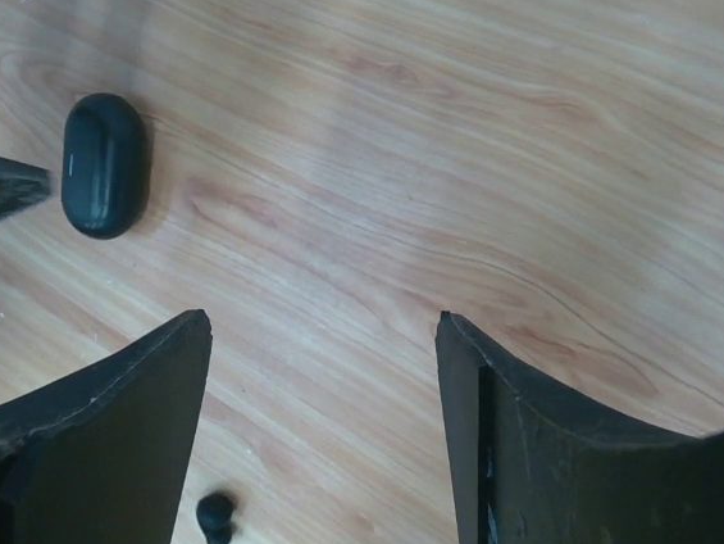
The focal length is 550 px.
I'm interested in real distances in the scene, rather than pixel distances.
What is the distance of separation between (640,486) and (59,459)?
69mm

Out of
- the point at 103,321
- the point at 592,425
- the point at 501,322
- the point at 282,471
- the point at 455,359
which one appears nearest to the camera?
the point at 592,425

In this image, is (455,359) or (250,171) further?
(250,171)

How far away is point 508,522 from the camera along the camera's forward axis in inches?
3.21

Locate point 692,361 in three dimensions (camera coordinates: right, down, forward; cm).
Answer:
(11.3, 3.0, 19.3)

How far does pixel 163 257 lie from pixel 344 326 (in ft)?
0.320

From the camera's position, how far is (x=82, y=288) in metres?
0.284

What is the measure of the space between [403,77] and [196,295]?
0.137m

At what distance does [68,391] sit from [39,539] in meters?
0.026

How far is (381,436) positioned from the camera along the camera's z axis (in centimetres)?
23.9

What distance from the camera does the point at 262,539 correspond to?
0.890 feet

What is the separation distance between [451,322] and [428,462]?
0.406ft

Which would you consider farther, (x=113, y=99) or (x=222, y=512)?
(x=222, y=512)

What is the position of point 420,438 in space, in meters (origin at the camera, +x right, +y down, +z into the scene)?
(0.024, 0.069, 0.232)

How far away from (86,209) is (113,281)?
0.047 metres

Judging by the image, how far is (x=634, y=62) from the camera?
0.182 meters

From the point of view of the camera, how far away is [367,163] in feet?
0.721

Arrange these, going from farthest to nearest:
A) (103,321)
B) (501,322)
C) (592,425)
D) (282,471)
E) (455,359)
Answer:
(103,321) → (282,471) → (501,322) → (455,359) → (592,425)

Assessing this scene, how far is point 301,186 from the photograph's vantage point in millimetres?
231

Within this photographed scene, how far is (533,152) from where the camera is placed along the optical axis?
19.8cm

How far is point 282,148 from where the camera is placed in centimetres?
23.1

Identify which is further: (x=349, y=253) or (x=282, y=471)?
(x=282, y=471)

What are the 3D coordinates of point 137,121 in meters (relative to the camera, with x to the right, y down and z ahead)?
(-0.102, -0.068, 0.243)
